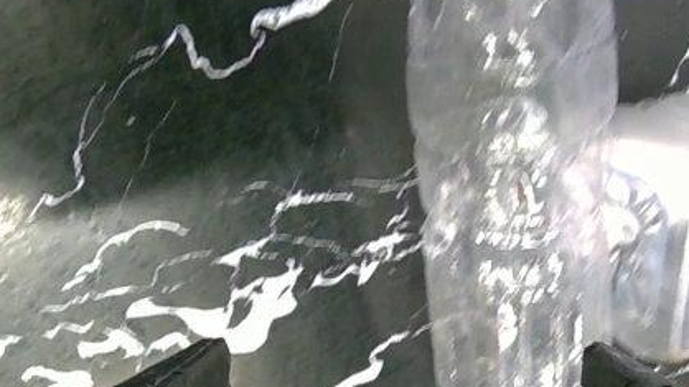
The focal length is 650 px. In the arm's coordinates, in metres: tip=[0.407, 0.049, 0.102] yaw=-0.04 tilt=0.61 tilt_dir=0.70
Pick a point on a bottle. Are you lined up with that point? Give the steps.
Bottle: pixel (511, 56)
Where the gripper would land if lowered straight down: (284, 221)
Offset right in the picture: about 0.058 m
Offset up in the picture: about 0.057 m
Picture right, in the arm's axes = (cos(yaw), sin(yaw)) = (cos(-0.04), sin(-0.04)) = (0.999, -0.040)
Picture up, in the arm's axes = (-sin(yaw), cos(yaw)) = (0.040, 0.999)
Move = offset right * picture right + offset up * picture up = 0.058 * (0.999, -0.040) + 0.057 * (0.040, 0.999) = (0.060, 0.055) m
Target = tip + move = (0.407, 0.049) + (0.060, 0.055) = (0.467, 0.104) m
Length of the move = sqrt(0.060^2 + 0.055^2) = 0.081 m
Lined up (within 0.02 m)? 0.081 >= 0.02, so no
